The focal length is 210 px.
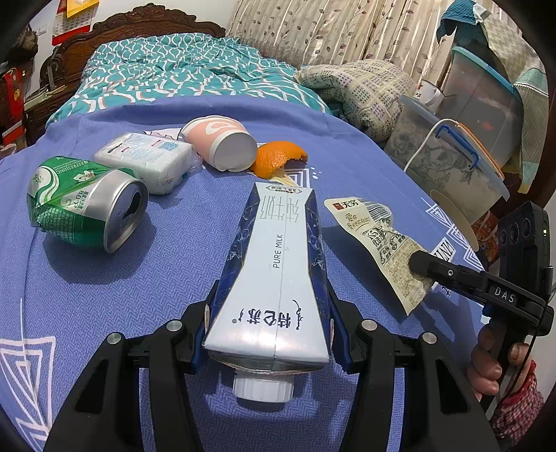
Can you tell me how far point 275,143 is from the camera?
26.8cm

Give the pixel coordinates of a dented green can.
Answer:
(87, 202)

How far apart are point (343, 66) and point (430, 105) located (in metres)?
0.378

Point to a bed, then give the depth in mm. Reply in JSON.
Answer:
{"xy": [181, 73], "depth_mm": 648}

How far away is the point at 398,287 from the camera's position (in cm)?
15.4

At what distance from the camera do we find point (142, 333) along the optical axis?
0.102 meters

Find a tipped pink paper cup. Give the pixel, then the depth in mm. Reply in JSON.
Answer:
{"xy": [219, 143], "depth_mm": 200}

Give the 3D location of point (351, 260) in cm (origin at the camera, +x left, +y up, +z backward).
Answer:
(-7.5, -2.5, -19.3)

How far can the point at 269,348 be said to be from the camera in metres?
0.066

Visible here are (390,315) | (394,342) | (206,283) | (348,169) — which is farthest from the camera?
(348,169)

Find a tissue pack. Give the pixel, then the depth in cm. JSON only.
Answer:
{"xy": [146, 160], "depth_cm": 15.9}

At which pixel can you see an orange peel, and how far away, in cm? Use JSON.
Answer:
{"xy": [275, 158], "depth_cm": 24.8}

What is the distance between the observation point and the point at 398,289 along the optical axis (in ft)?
0.504

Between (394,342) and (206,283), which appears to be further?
(206,283)

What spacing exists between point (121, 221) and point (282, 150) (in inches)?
8.12

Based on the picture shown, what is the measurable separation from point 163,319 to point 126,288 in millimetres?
35

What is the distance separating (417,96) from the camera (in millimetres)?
432

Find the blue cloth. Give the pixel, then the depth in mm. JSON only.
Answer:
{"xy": [174, 264], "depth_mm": 141}

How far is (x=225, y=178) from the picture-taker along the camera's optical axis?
0.737ft

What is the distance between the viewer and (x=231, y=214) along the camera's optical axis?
0.625 ft

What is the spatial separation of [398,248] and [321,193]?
124 millimetres

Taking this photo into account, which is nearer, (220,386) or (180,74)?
(220,386)

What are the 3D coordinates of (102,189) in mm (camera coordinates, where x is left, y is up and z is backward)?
(99, 26, -94)
